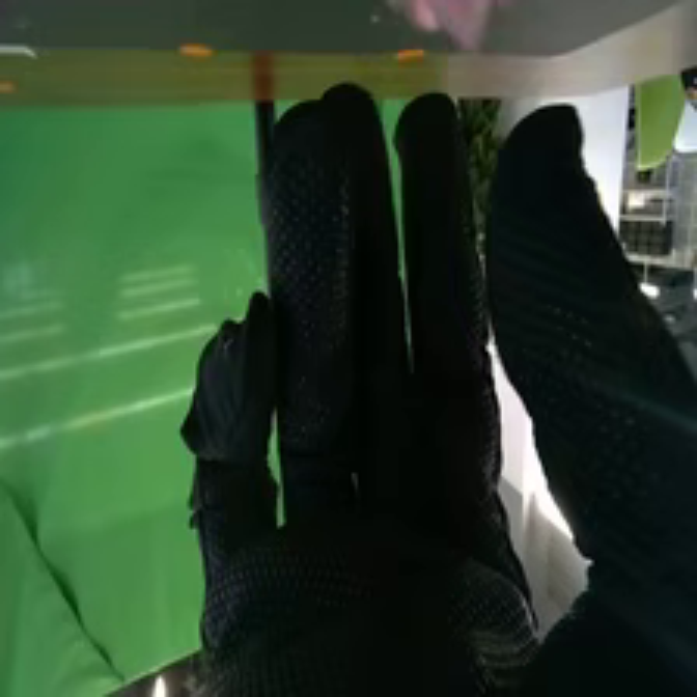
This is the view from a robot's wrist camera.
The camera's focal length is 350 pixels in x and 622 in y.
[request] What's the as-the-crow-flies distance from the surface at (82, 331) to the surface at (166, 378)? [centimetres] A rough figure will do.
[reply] Around 22 cm.
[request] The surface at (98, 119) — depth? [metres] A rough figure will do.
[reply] Around 0.91 m.
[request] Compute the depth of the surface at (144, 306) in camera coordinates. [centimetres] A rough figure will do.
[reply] Around 100 cm.
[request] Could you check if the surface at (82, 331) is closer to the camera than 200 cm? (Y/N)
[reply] Y.
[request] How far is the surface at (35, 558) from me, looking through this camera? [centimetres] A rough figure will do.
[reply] Around 94 cm.
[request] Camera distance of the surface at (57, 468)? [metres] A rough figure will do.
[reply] Around 0.96 m.
